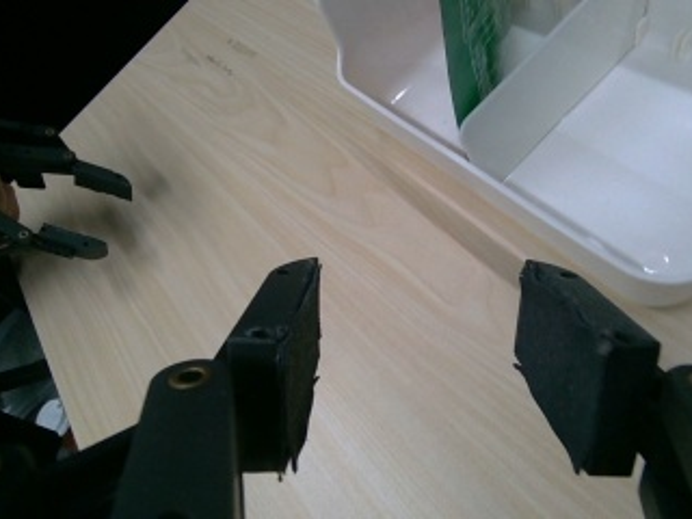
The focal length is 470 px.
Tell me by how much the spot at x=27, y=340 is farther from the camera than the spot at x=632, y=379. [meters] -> about 1.379 metres
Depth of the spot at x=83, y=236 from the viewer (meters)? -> about 0.335 metres
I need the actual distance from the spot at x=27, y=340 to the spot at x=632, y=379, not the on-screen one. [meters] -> about 1.710 metres
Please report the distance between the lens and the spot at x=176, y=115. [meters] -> about 0.431 metres
